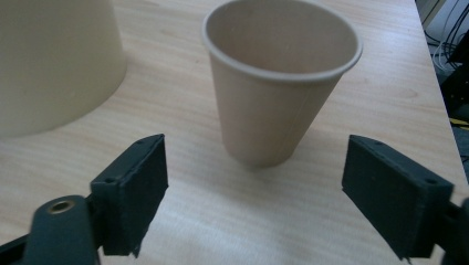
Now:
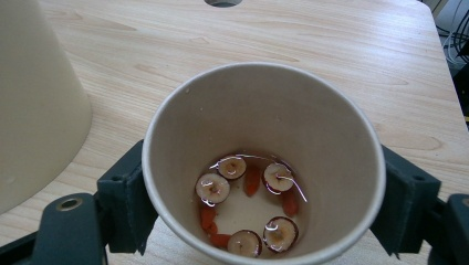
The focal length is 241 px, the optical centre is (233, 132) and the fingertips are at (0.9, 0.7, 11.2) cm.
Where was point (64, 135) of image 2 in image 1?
[109, 70]
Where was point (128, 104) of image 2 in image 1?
[157, 57]
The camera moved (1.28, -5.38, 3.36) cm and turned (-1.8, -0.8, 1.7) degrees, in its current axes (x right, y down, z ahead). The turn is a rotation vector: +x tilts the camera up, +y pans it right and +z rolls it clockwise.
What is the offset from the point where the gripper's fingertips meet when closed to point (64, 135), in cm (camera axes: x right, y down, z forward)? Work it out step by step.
In image 1: (109, 70)
Lens distortion: small
Corrected for the turn = (109, 70) rotated by (1.8, 0.8, -1.7) degrees = (110, 66)
Shift in y = 66 - 135 = -69 px
Pixels from centre = 66 - 132 = -66 px
Depth = (focal length * move down - pixels from centre * move ahead) / shift = (241 * (-5.38) - (-66) * 3.36) / (-69) = (-1296.58 - (-221.76)) / (-69) = -1074.82 / (-69) = 15.6 cm
Right of the camera = (x - centre x) * depth / focal length = (64 - 233) * 15.6 / 241 = -10.9 cm
Down from the camera = (y - centre y) * depth / focal length = (135 - 132) * 15.6 / 241 = 0.2 cm
From the fingertips = (right, down, depth) - fingertips = (-10.9, 0.2, 15.6) - (0.9, 0.7, 11.2) = (-11.8, -0.5, 4.4) cm
Between the fingers? no
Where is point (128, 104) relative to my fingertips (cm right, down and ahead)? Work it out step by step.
In image 1: (157, 57)
Lens distortion: small
Corrected for the turn = (157, 57) rotated by (1.8, 0.8, -1.7) degrees = (158, 51)
Shift in y = 51 - 104 = -53 px
Pixels from centre = 51 - 132 = -81 px
Depth = (focal length * move down - pixels from centre * move ahead) / shift = (241 * (-5.38) - (-81) * 3.36) / (-53) = (-1296.58 - (-272.16)) / (-53) = -1024.42 / (-53) = 19.3 cm
Right of the camera = (x - centre x) * depth / focal length = (128 - 233) * 19.3 / 241 = -8.4 cm
Down from the camera = (y - centre y) * depth / focal length = (104 - 132) * 19.3 / 241 = -2.2 cm
From the fingertips = (right, down, depth) - fingertips = (-8.4, -2.2, 19.3) - (0.9, 0.7, 11.2) = (-9.3, -2.9, 8.1) cm
Between the fingers? no
